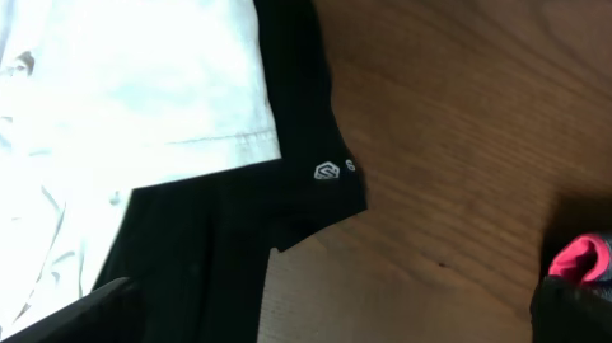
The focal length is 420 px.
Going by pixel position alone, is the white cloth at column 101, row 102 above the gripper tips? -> Yes.
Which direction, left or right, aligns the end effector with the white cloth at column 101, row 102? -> Left.
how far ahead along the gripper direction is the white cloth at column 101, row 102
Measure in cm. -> Approx. 18.7 cm.
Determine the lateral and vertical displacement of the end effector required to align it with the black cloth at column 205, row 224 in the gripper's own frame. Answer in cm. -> 9.3 cm left, then 9.7 cm down.
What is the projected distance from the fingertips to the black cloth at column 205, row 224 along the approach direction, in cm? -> Approx. 16.3 cm.
